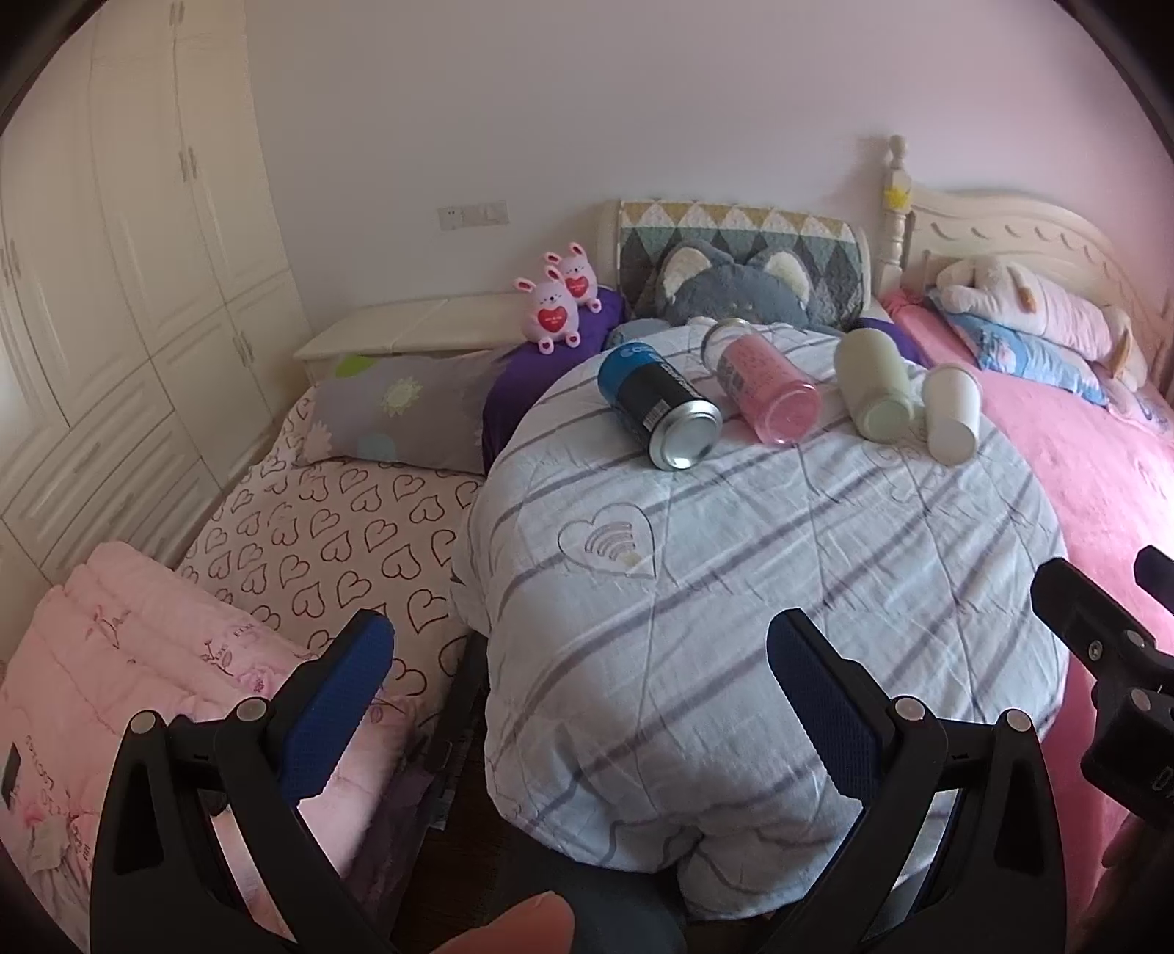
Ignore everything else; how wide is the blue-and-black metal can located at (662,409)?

It's about 6.0 centimeters across.

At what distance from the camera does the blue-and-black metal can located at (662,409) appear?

It's 33.0 centimeters away.

